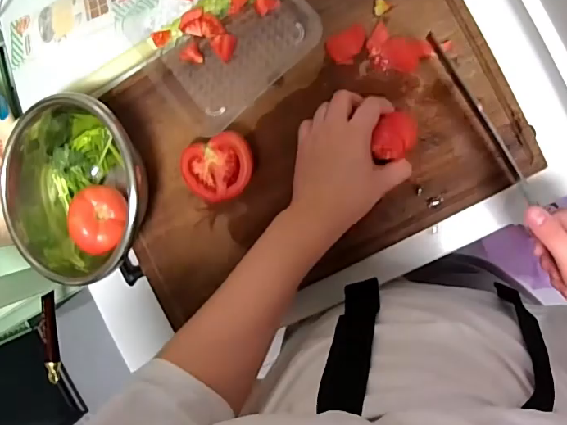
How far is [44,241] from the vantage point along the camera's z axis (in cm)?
58.6

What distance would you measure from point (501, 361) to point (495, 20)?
0.34m

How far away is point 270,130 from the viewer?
509 millimetres

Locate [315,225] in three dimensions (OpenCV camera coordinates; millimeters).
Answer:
(26, 10, 404)

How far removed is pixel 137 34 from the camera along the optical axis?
1.717 ft

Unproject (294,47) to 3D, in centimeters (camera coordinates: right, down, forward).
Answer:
(0.7, -16.8, 49.6)

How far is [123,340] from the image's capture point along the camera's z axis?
579mm

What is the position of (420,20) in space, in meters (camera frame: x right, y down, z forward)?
(0.132, -0.193, 0.465)

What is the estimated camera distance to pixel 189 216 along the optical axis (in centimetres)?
53.5

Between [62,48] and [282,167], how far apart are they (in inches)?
12.83

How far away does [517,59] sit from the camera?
45.7cm

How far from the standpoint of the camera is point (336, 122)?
16.84 inches

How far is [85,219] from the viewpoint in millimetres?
498

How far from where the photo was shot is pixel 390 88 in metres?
0.48

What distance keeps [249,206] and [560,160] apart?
0.32 meters
